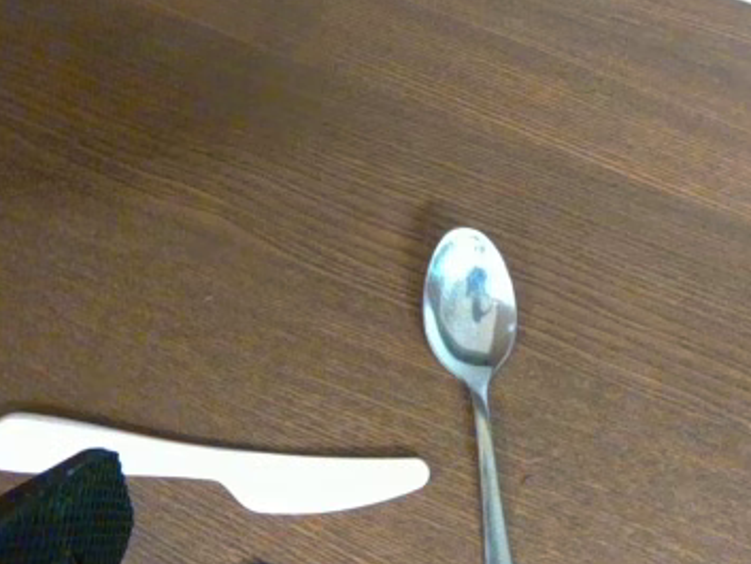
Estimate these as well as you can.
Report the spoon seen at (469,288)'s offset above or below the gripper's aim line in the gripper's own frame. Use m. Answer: 0.076 meters down.
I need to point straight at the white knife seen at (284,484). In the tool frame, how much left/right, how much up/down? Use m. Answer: 0.070 meters left; 0.137 meters down.
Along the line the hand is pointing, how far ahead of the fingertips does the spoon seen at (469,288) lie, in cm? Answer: Approximately 18.6 centimeters.
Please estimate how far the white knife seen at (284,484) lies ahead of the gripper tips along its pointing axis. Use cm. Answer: Approximately 13.4 centimeters.
